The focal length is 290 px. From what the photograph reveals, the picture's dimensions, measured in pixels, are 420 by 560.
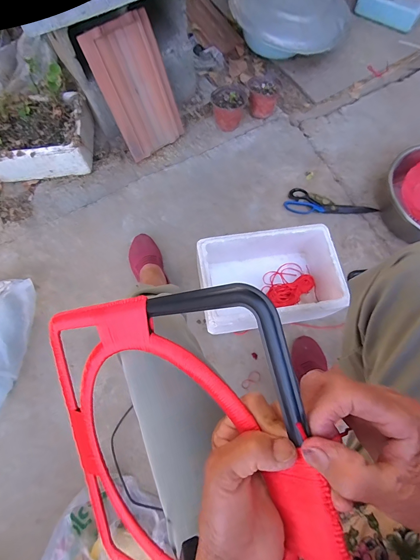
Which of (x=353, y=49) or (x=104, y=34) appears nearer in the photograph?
(x=104, y=34)

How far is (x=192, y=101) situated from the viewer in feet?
3.542

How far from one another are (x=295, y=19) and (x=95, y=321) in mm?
1257

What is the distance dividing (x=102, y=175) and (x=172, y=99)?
1.096 feet

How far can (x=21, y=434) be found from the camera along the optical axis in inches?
28.28

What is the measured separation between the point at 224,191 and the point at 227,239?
0.297 m

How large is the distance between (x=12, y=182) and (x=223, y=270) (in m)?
0.774

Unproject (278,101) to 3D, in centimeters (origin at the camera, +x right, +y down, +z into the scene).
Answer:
(27.0, -69.9, 112.1)

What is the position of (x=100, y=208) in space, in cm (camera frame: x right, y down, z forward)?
(-34.2, -22.2, 90.0)

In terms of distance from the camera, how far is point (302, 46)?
3.297ft

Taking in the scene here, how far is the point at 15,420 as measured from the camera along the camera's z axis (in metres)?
0.716

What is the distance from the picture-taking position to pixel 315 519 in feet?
0.647

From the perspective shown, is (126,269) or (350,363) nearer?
(350,363)

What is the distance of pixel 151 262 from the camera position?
0.786 metres

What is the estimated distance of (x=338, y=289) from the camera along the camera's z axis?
0.700m

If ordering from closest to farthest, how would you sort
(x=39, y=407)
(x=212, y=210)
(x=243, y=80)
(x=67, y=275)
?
(x=39, y=407), (x=67, y=275), (x=212, y=210), (x=243, y=80)

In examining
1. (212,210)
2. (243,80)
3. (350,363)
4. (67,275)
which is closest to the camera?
(350,363)

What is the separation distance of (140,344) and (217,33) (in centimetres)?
147.9

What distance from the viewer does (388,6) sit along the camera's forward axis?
120.5 cm

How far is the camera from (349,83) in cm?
115.0

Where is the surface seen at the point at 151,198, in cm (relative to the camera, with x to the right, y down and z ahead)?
(-18.8, -26.1, 92.2)

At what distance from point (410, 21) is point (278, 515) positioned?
1.788 metres
